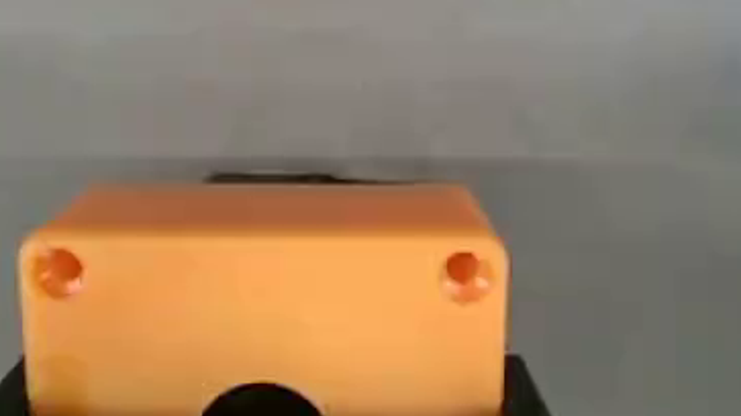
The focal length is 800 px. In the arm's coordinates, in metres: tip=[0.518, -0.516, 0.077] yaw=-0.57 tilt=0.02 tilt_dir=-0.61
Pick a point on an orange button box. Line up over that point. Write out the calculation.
Orange button box: pixel (264, 376)
Spot straight below the gripper: (278, 373)
Gap right in the image ≈ -0.001 m
Gap up in the image ≈ 0.014 m
Image right, in the arm's axes = (cos(yaw), sin(yaw)) = (cos(-0.57), sin(-0.57)) = (0.842, -0.540)
Image up, in the arm's axes = (-sin(yaw), cos(yaw)) = (0.540, 0.842)
Move = gap right · image right + gap up · image up = -0.001 · (0.842, -0.540) + 0.014 · (0.540, 0.842) = (0.007, 0.012) m
Goal = tip + move = (0.518, -0.516) + (0.007, 0.012) = (0.525, -0.504) m
Distance to move = √(0.007² + 0.012²) = 0.014 m
Lined up before moving (within 0.02 m)? 0.014 < 0.02, so yes
